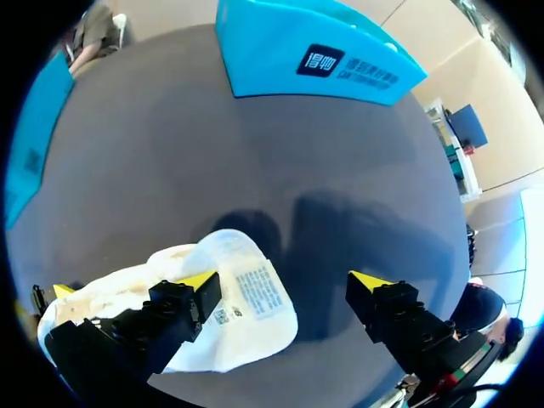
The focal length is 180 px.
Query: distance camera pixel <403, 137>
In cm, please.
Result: 31.3cm
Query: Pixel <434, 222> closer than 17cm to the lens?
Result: no
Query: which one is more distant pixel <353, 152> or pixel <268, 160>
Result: pixel <353, 152>
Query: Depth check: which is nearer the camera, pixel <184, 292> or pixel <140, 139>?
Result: pixel <184, 292>
